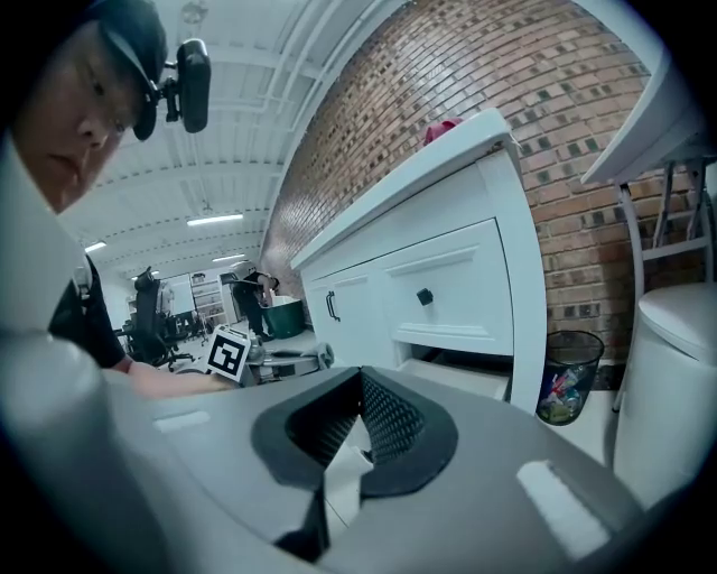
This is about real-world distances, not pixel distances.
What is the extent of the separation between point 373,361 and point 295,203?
7.810ft

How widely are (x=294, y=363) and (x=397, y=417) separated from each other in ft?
0.807

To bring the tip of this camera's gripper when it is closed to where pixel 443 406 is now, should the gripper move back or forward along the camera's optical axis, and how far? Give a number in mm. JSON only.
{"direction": "back", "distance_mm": 46}

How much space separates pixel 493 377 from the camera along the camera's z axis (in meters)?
0.268

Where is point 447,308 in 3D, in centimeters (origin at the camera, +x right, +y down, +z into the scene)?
(16.7, 4.6, 30.3)

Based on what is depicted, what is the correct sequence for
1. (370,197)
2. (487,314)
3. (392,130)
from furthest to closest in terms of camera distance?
(392,130) > (370,197) > (487,314)

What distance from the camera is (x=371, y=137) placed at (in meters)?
0.905

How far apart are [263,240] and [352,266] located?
5483 millimetres

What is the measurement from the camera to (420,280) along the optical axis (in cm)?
33.9

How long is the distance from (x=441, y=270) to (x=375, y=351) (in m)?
0.342

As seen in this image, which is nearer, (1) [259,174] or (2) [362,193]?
(2) [362,193]

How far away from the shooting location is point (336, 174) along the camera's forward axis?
128.7 centimetres

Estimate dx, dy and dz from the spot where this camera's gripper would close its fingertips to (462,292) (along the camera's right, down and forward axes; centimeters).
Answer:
(18.7, -4.1, 16.6)

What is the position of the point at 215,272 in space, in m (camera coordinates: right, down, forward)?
(-5.243, -0.437, 5.014)

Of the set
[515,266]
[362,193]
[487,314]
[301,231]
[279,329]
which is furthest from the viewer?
[279,329]

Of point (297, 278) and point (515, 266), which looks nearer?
point (515, 266)

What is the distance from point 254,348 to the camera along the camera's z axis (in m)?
0.264

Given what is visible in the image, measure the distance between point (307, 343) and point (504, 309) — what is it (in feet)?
7.112

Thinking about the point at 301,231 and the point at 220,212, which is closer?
the point at 301,231

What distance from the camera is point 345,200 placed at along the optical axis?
1.263 metres

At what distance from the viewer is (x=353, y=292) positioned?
0.551m

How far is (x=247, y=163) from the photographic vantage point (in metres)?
2.275

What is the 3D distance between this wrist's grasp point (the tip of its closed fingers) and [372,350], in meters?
0.457

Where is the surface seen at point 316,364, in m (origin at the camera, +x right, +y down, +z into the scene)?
(-0.079, 0.143, 0.282)

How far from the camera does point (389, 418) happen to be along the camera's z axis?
7.3 cm

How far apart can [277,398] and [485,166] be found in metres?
0.348

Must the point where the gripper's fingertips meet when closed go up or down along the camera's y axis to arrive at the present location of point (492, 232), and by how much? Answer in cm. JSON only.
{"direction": "up", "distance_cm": 13.2}
